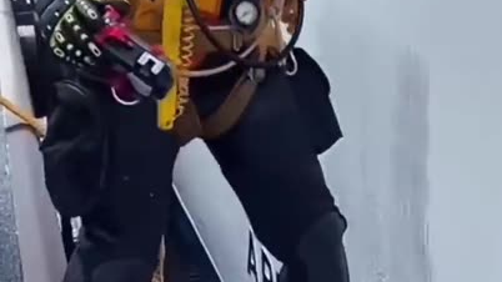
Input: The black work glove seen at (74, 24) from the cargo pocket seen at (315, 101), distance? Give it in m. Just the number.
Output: 0.63
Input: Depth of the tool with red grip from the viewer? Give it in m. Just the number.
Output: 3.44
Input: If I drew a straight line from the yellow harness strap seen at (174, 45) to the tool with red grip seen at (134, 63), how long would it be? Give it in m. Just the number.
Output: 0.21
